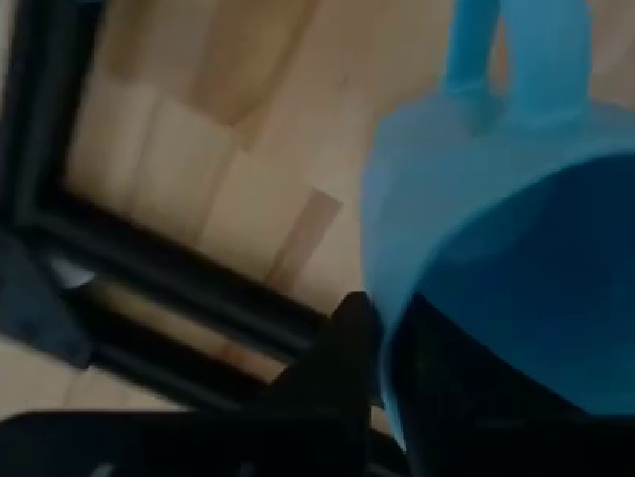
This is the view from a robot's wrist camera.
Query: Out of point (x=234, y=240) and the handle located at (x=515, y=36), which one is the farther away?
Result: Point (x=234, y=240).
